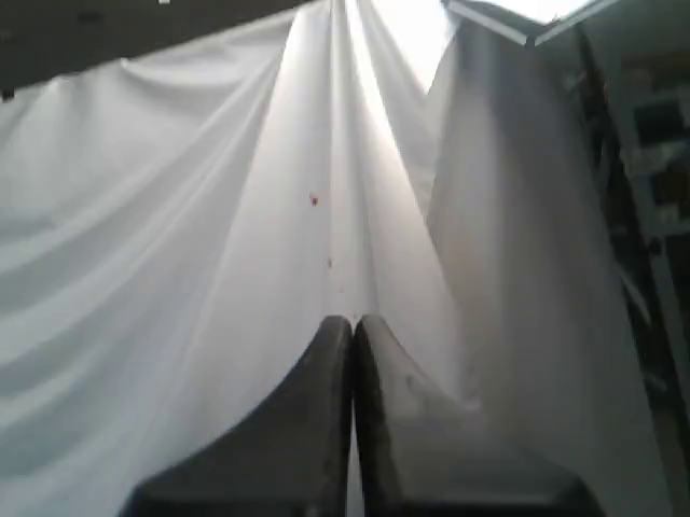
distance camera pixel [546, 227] Roughly 81.3 cm.
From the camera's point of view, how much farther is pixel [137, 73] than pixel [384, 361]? Roughly 76.4 cm.
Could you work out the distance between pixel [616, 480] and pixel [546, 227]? Roughly 38.2 cm.
